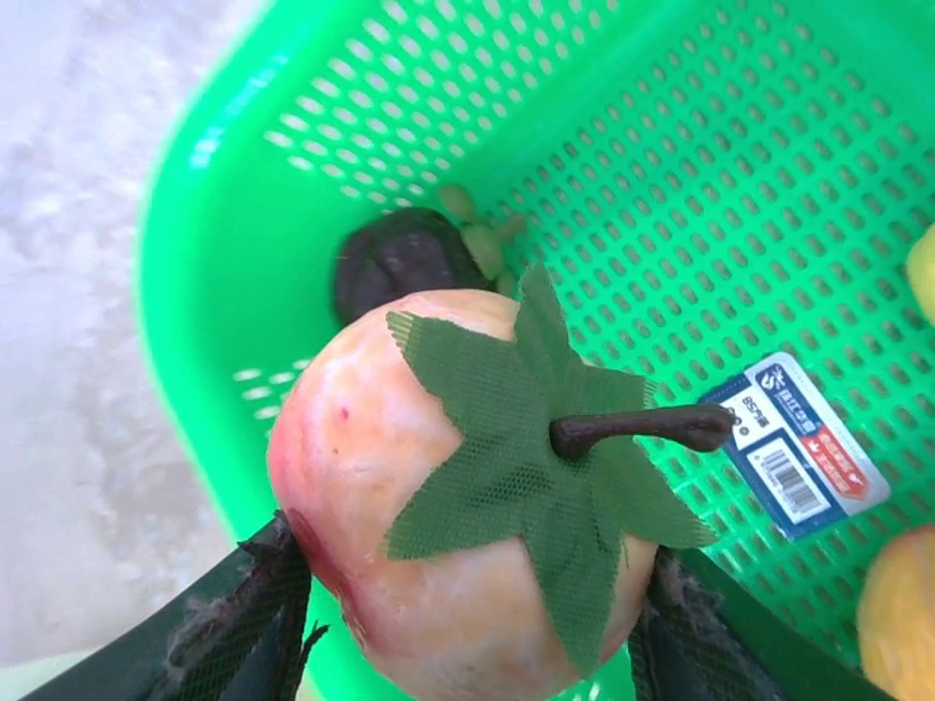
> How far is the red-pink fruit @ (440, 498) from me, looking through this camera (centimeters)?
6.8cm
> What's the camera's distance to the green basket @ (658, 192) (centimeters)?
20.7cm
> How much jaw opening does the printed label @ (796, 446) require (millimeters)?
35mm
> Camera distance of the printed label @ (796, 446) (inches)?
7.4in
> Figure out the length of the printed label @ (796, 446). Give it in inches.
2.2in
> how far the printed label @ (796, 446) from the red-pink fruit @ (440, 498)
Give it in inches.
6.5in
